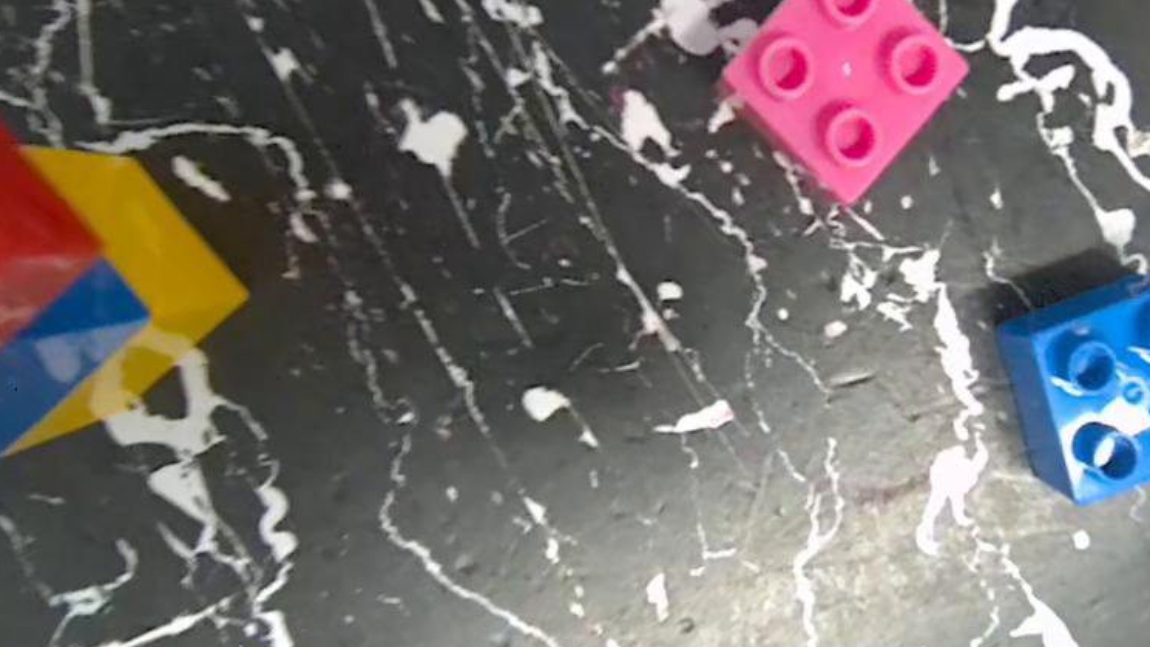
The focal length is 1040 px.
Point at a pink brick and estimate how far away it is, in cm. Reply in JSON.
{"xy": [845, 70], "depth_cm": 18.1}
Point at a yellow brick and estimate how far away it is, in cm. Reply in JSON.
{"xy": [156, 249], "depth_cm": 17.5}
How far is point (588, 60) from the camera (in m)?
0.196
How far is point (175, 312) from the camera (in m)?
0.176
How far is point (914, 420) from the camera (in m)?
0.207
